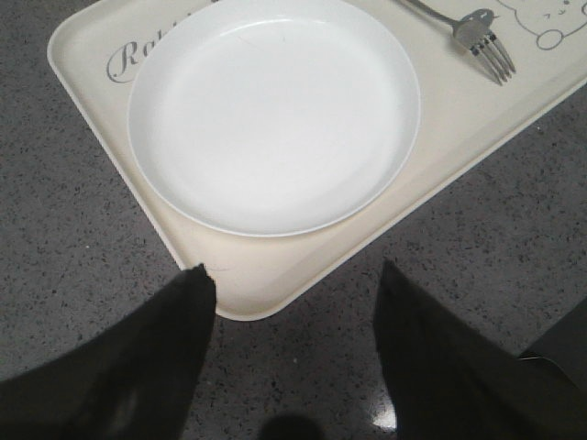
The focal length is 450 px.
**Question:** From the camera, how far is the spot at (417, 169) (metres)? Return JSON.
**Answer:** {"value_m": 0.28}

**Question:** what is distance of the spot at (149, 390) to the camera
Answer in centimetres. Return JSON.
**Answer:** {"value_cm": 8}

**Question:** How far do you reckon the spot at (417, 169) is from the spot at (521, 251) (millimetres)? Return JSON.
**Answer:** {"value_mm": 75}

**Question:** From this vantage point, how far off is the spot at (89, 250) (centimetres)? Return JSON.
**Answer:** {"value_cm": 27}

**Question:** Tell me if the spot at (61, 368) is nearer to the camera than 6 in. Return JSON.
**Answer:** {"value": true}

